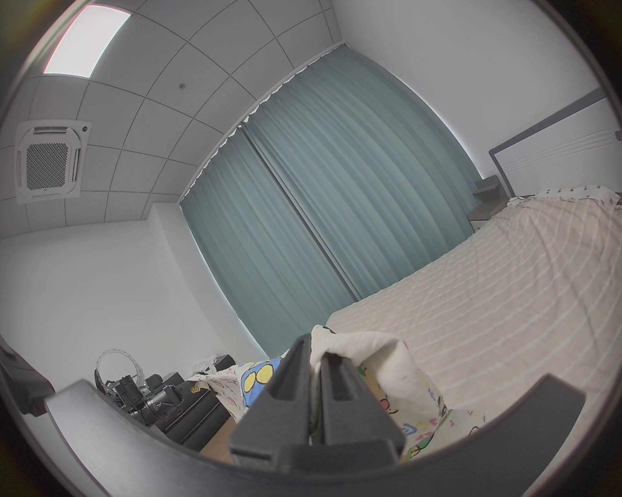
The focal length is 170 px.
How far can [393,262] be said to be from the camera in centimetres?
150.3

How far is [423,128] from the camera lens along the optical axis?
1214mm

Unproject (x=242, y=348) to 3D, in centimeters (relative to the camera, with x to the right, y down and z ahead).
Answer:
(-89.9, 133.8, 192.9)

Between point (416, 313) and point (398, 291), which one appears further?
point (398, 291)

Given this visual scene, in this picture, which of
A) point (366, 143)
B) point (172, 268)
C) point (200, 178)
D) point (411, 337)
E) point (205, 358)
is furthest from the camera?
point (200, 178)

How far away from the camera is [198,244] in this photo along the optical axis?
2259 millimetres

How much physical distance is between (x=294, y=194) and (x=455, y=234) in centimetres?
164.6

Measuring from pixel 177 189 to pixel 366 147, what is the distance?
265.9 cm

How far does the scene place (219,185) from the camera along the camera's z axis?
199.1 cm

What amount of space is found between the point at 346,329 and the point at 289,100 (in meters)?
2.395

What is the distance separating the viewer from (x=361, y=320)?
1.092m

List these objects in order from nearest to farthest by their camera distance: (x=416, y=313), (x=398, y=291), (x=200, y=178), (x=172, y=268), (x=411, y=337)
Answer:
1. (x=411, y=337)
2. (x=416, y=313)
3. (x=398, y=291)
4. (x=172, y=268)
5. (x=200, y=178)

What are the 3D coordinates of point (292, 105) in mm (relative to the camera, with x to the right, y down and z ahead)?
(-211, -1629, 1552)

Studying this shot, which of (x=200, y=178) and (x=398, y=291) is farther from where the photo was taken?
(x=200, y=178)

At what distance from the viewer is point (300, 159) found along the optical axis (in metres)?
1.622

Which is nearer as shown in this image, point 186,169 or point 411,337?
point 411,337

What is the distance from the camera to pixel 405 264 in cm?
146.9

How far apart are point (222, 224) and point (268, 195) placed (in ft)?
2.591

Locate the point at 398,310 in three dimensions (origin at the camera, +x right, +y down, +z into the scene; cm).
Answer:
(53.0, 37.6, 90.8)

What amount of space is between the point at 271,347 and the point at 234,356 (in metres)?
0.530

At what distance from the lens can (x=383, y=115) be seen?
1298 mm

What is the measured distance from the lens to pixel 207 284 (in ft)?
6.755

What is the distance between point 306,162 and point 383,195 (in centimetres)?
82.9
